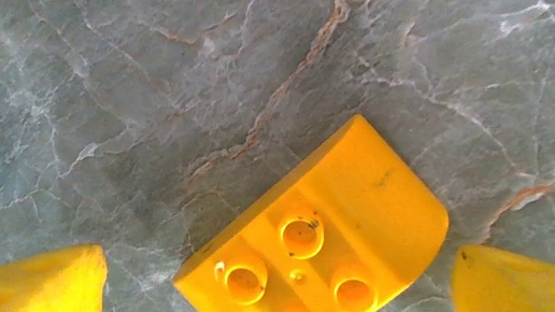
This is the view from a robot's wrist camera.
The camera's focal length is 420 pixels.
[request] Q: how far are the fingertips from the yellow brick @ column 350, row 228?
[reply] That's about 0.019 metres.
